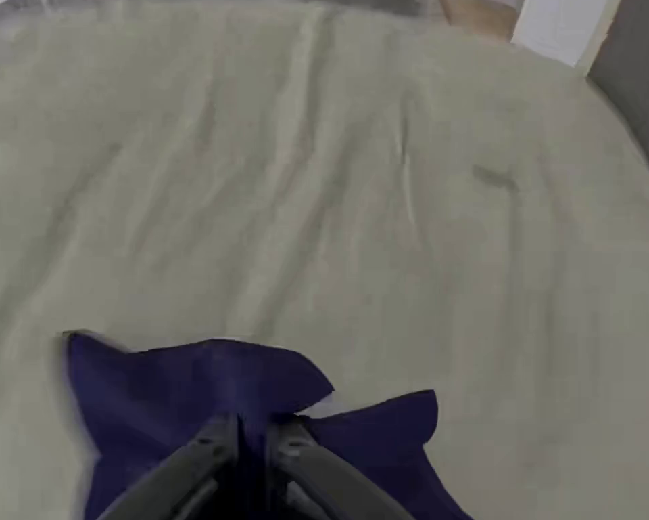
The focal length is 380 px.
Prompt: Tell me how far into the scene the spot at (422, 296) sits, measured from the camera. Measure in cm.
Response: About 25.0 centimeters

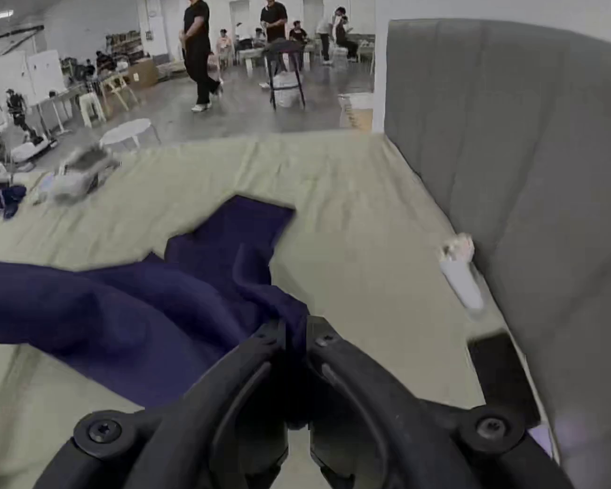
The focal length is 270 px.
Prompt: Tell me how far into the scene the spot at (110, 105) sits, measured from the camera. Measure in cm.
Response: About 336.2 centimeters

